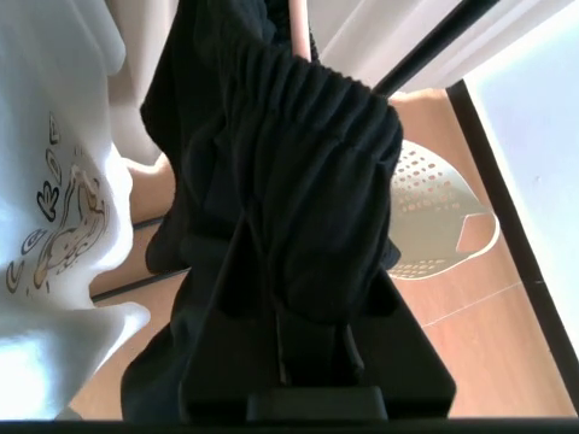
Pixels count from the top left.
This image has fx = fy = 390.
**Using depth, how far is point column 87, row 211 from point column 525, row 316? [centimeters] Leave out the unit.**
163.4

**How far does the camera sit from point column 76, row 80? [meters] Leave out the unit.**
0.417

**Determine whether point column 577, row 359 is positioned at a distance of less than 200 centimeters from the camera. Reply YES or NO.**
YES

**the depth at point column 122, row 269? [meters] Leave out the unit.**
1.130

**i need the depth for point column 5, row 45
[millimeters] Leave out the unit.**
253

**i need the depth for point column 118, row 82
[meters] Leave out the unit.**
0.741

